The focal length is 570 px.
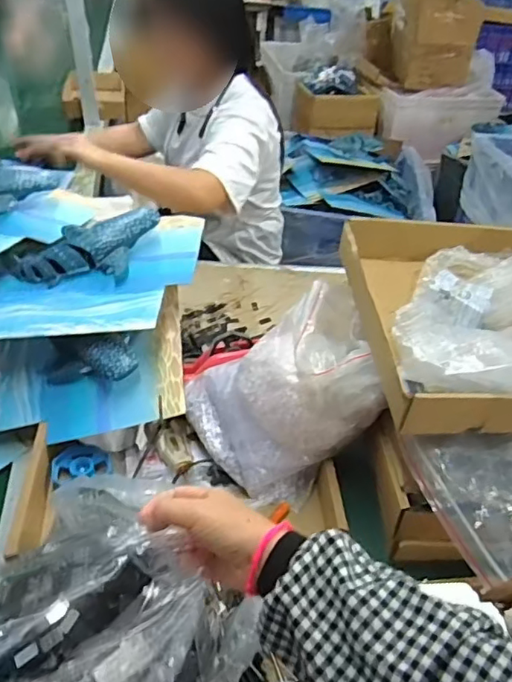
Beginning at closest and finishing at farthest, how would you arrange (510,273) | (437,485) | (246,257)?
(437,485) → (510,273) → (246,257)

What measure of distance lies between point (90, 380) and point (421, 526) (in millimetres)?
485

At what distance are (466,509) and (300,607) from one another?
282 mm

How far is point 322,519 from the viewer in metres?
0.721

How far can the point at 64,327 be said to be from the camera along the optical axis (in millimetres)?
751

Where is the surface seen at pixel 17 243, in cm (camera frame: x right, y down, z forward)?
(-34.0, -13.7, 86.0)

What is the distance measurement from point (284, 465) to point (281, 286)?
610 mm

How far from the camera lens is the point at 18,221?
0.919 m

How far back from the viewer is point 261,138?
1288 mm

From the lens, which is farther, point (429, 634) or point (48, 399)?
point (48, 399)

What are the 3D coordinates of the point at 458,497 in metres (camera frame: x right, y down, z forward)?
(0.210, 0.163, 0.566)

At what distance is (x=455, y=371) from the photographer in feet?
1.896

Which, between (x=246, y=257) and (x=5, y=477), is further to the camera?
(x=246, y=257)

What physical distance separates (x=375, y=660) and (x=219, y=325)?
2.772ft

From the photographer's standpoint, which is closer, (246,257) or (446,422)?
(446,422)

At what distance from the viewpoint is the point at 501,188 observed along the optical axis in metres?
1.490

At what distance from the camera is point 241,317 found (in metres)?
1.146

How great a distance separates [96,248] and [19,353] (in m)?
0.192

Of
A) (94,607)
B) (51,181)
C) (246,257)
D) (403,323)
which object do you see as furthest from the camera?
(246,257)

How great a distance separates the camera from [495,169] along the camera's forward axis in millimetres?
1525

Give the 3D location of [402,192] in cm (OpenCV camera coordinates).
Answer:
(64.0, -64.2, 251.9)

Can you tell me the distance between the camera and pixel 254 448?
0.721m

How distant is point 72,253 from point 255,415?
0.346 m
